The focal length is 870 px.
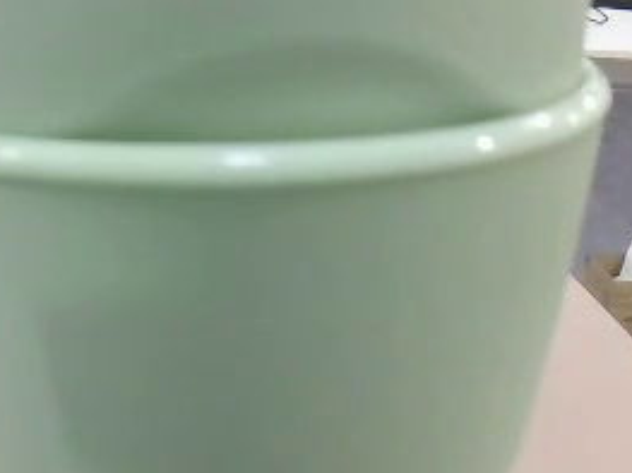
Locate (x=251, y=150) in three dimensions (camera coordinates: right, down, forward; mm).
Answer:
(-4, -6, 56)

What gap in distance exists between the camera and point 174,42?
0.174ft

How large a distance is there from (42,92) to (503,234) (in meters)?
0.036

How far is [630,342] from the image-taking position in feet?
2.063

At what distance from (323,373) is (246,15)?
0.027 metres

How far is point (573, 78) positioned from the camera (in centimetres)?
6.8

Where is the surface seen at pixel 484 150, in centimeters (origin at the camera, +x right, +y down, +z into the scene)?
(1.2, -0.6, 6.1)

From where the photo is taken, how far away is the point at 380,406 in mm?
67

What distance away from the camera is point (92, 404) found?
0.063 m

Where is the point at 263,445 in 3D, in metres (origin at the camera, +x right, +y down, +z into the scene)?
(-0.004, 0.016, 0.066)

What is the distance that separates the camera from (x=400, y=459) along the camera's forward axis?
7.1cm

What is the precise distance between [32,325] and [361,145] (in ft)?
0.089

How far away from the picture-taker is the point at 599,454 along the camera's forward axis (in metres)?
0.504

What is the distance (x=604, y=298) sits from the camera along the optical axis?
2445 millimetres

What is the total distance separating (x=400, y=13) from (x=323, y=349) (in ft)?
0.080

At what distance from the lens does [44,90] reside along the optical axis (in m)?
0.055
